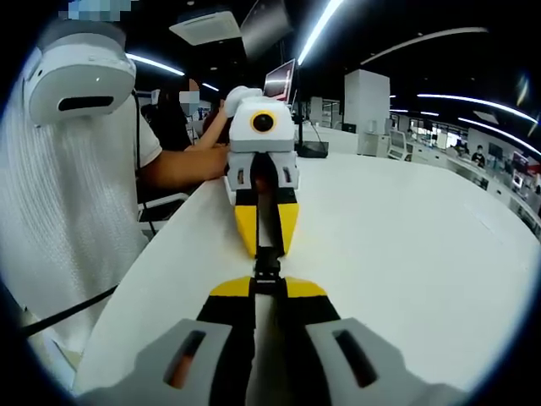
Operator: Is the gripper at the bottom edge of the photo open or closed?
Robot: Closed.
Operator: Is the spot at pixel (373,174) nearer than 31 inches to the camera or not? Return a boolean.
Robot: true
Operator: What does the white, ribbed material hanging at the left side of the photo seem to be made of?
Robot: It seems to be made of woven or knitted fabric.
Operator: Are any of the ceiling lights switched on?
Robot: Yes, they are.
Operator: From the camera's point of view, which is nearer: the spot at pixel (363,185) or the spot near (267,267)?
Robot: the spot near (267,267)
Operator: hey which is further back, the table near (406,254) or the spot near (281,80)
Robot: the spot near (281,80)
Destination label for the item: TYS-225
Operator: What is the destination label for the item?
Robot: TYS-225
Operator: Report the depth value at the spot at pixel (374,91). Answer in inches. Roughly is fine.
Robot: about 133 inches
